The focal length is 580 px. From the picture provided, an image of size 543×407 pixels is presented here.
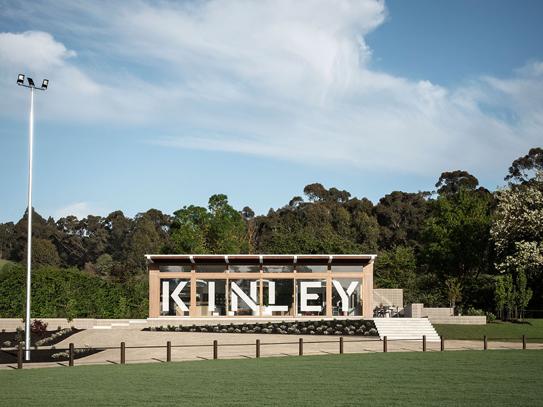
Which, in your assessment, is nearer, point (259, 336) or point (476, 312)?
point (259, 336)

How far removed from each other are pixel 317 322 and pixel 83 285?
46.1ft

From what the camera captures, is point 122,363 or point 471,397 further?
point 122,363

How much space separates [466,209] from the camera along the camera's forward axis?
46.3m

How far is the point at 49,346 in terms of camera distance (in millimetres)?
25081

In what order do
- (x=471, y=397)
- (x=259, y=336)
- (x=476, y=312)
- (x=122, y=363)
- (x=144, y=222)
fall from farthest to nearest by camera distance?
(x=144, y=222), (x=476, y=312), (x=259, y=336), (x=122, y=363), (x=471, y=397)

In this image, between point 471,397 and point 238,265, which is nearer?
point 471,397

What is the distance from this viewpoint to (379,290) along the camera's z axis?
36759 mm

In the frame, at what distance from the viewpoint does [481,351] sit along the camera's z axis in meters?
21.6

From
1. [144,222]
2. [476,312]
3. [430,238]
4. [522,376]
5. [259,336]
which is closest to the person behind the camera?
[522,376]

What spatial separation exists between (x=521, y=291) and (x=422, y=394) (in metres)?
24.5

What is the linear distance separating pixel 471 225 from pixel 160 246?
37014 millimetres

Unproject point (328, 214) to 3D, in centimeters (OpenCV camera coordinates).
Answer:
(759, 146, 7782)

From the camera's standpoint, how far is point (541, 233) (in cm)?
3614

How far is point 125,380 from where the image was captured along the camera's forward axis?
14404 millimetres

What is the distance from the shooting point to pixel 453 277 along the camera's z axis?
152 ft

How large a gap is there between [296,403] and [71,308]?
997 inches

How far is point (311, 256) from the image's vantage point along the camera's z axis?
33.1 m

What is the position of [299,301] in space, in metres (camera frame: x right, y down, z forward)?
(1.64, 5.69, 33.92)

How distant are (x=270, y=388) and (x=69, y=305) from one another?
77.0 feet

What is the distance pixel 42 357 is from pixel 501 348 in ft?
57.9

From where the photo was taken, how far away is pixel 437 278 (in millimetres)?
48106

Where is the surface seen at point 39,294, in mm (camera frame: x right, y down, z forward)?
(-13373, 5221, 33201)
